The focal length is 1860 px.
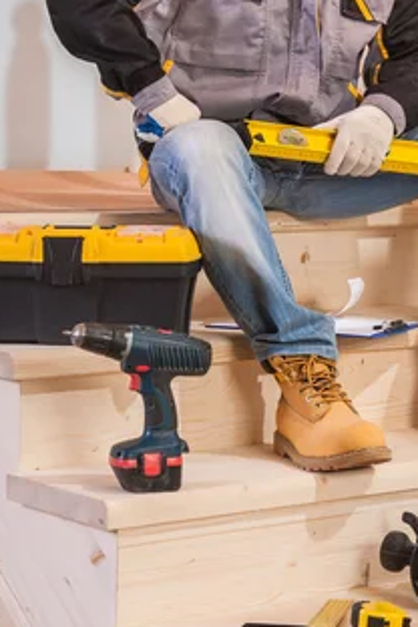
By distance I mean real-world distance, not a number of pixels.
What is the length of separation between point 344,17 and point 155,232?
1.91 ft

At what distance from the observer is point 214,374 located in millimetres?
2710

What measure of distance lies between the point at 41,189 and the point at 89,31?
63cm

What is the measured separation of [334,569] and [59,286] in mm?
549

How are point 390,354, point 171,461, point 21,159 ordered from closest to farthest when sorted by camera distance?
point 171,461 < point 390,354 < point 21,159

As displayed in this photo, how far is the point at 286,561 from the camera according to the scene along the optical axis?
8.29 feet

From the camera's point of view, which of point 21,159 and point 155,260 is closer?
point 155,260

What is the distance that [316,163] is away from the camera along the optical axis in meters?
2.83

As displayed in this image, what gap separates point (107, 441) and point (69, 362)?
15cm

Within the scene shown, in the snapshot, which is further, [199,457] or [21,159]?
[21,159]

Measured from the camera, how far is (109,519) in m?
2.33

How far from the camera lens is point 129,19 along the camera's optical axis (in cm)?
271

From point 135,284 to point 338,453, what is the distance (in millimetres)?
369

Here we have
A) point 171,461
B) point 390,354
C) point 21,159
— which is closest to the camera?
point 171,461

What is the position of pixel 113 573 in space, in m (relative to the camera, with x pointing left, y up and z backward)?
(0.12, -0.33, -2.37)

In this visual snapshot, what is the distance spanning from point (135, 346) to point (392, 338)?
0.61 m

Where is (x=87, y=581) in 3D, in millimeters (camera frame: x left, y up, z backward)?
(156, -345, -2423)

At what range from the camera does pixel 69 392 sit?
8.41 feet

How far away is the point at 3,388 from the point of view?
8.38 feet

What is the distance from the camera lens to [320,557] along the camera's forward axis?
8.41ft

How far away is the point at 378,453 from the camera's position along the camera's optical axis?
2552 millimetres

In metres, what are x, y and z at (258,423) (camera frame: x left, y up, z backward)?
(-0.07, -0.16, -2.77)

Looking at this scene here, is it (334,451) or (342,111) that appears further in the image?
(342,111)
